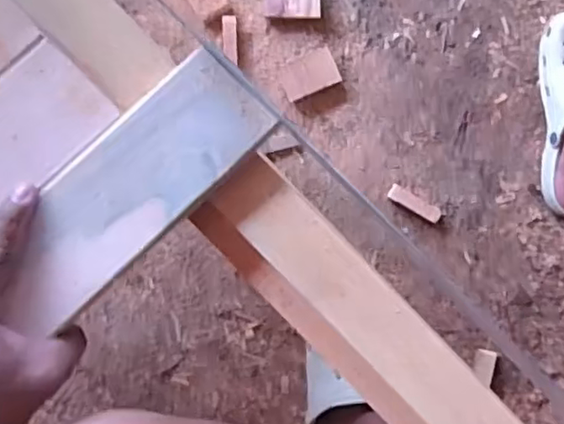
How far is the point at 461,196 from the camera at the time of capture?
0.831 meters

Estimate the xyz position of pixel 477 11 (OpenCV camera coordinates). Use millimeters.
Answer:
(274, -282, 832)

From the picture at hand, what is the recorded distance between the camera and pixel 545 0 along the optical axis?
82.4cm

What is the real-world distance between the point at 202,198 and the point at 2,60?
0.160 m

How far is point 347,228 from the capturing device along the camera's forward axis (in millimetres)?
827

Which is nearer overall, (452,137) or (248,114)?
(248,114)

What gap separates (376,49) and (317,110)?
11.8cm

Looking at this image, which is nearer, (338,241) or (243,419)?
(338,241)

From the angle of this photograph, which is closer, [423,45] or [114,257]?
[114,257]

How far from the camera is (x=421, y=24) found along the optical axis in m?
0.842

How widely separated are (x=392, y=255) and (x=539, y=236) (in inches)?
8.19

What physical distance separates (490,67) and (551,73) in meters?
0.086

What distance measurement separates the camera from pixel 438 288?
829mm

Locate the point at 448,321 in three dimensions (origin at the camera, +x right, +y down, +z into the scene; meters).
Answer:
(0.225, 0.148, 0.827)

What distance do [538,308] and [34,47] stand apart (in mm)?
679

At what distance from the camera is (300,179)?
2.758 feet

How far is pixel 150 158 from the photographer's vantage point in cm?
44.0

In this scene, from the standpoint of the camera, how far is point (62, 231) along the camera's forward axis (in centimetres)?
44.8

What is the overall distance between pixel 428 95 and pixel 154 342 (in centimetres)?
48.9

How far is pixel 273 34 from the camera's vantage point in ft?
2.785

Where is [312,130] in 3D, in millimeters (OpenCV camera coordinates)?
(44, -110, 847)
